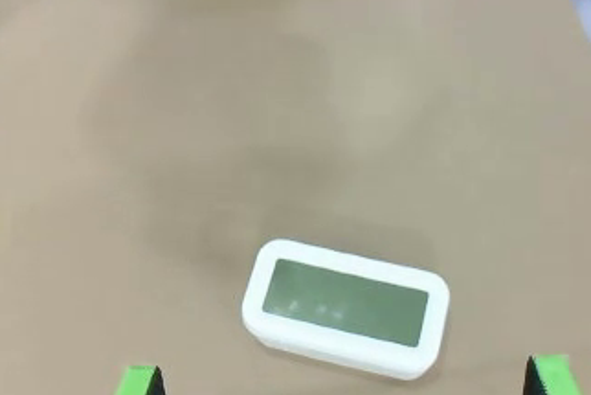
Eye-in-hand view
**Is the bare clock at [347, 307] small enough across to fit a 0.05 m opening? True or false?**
false

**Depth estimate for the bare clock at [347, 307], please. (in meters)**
0.443

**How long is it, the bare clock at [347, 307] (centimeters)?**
13.6

